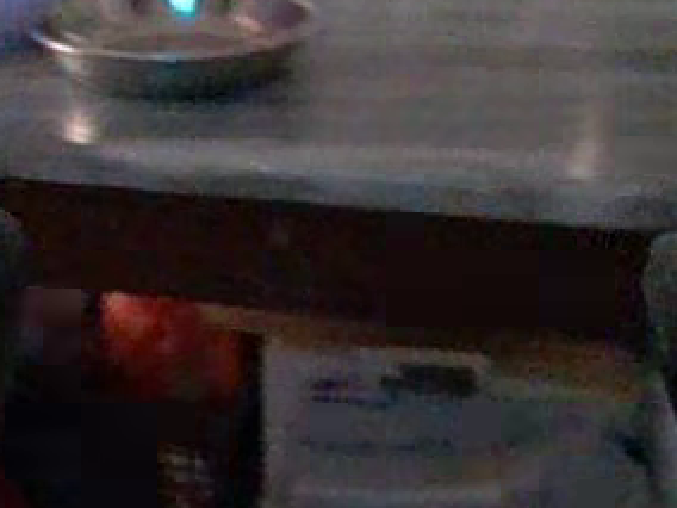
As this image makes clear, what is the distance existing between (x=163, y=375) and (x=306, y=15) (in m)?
0.66

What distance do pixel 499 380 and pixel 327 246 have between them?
594 millimetres

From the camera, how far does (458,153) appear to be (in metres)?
0.39

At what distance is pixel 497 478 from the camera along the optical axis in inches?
34.61

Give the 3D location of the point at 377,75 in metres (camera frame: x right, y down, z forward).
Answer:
(0.019, -0.090, 0.480)

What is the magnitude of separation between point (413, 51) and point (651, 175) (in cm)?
17.7

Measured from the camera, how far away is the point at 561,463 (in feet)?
2.94

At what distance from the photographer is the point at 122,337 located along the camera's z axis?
1.05m

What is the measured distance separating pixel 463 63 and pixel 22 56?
0.24 metres

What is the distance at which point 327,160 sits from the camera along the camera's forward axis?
1.275ft

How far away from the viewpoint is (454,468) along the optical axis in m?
0.89

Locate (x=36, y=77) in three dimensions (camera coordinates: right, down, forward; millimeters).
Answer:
(-155, -91, 472)

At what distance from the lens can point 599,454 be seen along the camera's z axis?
2.990 ft

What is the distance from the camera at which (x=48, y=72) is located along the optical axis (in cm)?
47.6

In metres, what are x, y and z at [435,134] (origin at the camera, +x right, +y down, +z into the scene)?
(0.040, -0.051, 0.412)

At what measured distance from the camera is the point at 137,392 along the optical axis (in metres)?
1.08
